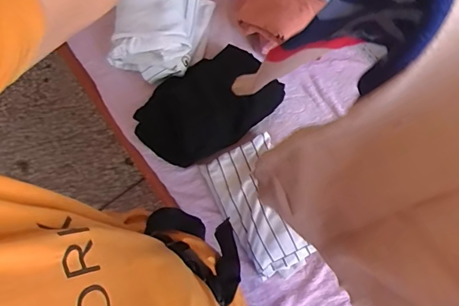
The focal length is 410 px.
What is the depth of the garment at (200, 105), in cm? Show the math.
Endpoints: (152, 151), (260, 61)
Actual span ≈ 32.0 cm
Span in the image = √((260 − 152)² + (151 − 61)²) = 141 px
Distance from the camera = focal length × actual span ÷ span in the image = 410 × 32.0 ÷ 141 = 93.0 cm
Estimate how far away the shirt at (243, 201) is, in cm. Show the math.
Endpoints: (232, 148), (292, 274)
Actual span ≈ 28.4 cm
Span in the image = √((292 − 232)² + (274 − 148)²) = 140 px
Distance from the camera = focal length × actual span ÷ span in the image = 410 × 28.4 ÷ 140 = 83.2 cm
